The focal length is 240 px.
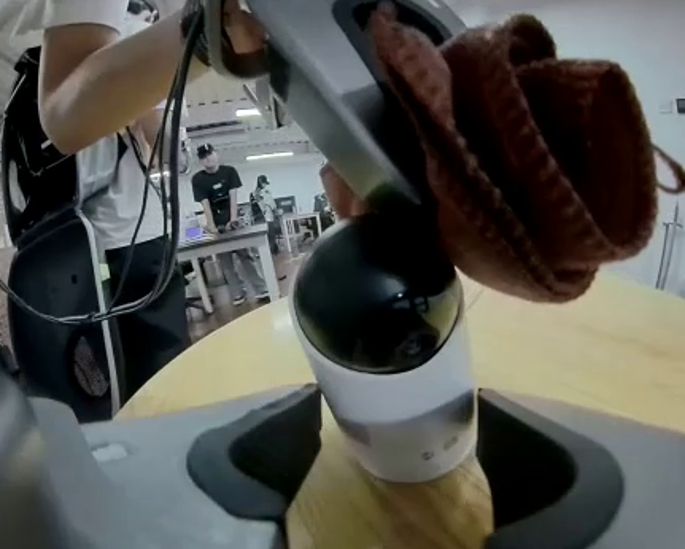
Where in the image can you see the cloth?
(533, 158)

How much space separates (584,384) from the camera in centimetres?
11.5

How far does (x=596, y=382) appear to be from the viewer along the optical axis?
0.359 feet

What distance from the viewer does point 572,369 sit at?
13.2 centimetres

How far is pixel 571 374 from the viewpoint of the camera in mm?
129
